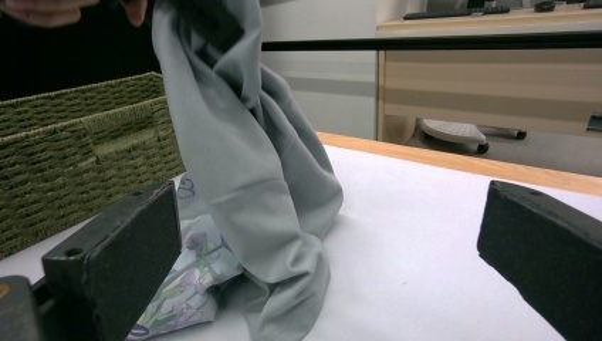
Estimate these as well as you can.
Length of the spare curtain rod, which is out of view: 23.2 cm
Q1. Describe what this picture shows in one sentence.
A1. A piece of grey fabric is being held up over a white surface, with floral-patterned fabric and a woven basket beside it and office furniture behind.

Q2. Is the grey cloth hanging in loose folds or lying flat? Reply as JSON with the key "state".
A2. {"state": "hanging in loose folds"}

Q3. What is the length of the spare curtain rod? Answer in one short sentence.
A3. The spare curtain rod is 23.2 cm long.

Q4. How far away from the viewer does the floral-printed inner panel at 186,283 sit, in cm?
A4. 23.5

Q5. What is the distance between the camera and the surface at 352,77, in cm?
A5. 153.6

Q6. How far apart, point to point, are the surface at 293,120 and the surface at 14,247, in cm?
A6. 33.5

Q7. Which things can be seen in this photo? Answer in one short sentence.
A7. A grey cloth, a floral-printed fabric, a woven basket, a white tabletop, dark gripper jaws and a desk in the background are in view.

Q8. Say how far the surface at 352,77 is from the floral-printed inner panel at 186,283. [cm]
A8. 145.3

